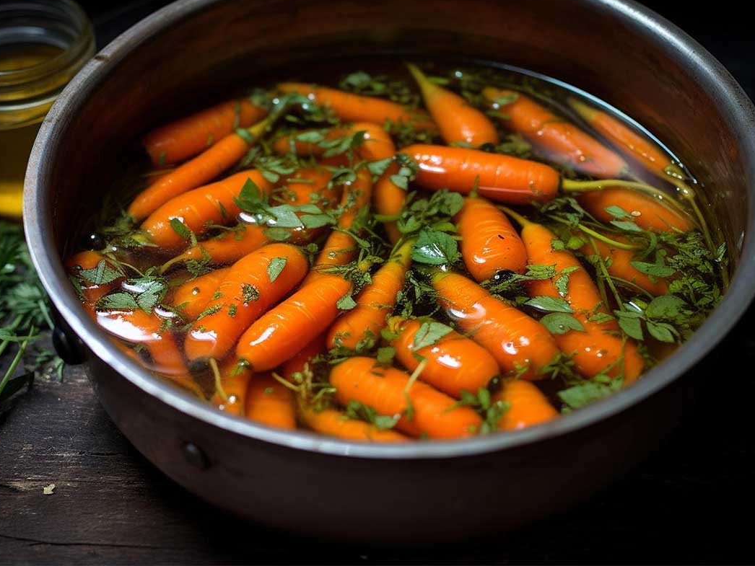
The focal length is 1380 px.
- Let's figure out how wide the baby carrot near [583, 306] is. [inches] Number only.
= 0.8
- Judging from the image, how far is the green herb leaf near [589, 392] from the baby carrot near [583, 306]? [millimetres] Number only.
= 43
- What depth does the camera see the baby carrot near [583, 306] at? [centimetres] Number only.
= 50.2
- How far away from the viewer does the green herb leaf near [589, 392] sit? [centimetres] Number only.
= 47.0
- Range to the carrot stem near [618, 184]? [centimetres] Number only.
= 55.0
